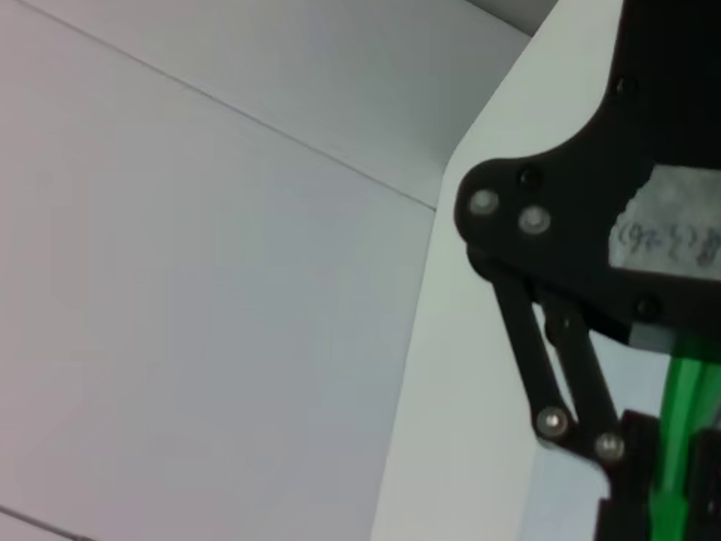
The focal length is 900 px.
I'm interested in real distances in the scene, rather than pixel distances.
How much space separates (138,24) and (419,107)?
257 mm

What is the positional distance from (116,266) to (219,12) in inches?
11.46

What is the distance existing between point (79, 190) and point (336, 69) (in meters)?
0.284

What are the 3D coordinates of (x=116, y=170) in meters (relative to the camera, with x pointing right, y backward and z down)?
(-0.172, -0.647, -0.071)

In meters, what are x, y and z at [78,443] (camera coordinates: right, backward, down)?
(-0.158, -0.522, 0.097)

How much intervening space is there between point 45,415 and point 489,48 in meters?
0.603

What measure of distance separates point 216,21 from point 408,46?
0.639ft

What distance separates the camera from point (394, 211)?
0.751 meters

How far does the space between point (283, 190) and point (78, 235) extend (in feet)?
0.546

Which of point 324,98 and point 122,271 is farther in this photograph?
point 324,98

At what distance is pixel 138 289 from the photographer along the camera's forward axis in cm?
59.9

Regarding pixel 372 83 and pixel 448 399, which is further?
pixel 372 83

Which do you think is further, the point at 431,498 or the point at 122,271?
the point at 122,271

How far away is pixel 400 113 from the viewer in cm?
81.9

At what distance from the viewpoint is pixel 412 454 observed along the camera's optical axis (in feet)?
1.844

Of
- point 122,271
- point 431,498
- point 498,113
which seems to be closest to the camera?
point 431,498

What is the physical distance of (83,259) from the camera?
594 millimetres

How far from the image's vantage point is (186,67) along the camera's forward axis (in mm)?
736

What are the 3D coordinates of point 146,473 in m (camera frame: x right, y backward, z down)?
(-0.122, -0.529, 0.116)

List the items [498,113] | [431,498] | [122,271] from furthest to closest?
[498,113] → [122,271] → [431,498]

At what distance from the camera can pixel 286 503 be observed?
1.817 feet

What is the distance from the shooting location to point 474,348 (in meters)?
0.537

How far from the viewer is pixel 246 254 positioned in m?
0.653
